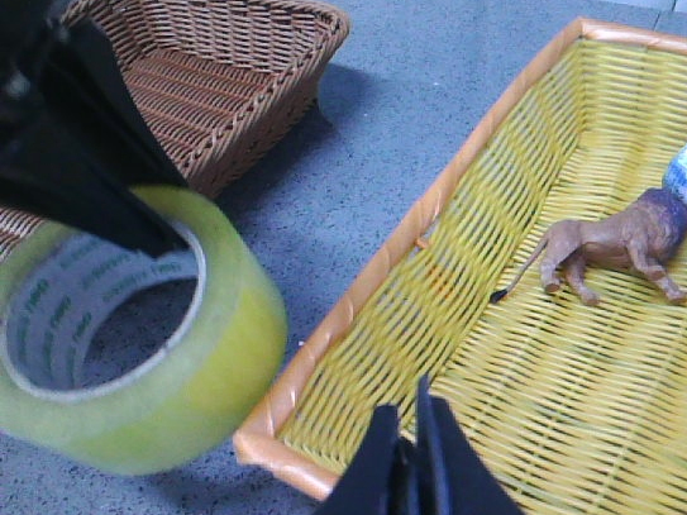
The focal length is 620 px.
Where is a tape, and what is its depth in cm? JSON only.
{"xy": [147, 420], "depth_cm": 21.4}
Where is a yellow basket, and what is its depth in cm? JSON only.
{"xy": [639, 421], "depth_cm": 31.2}
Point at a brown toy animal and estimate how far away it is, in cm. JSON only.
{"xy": [642, 237], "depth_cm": 36.0}
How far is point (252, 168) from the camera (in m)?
0.47
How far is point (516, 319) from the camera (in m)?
0.36
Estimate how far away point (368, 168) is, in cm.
47.0
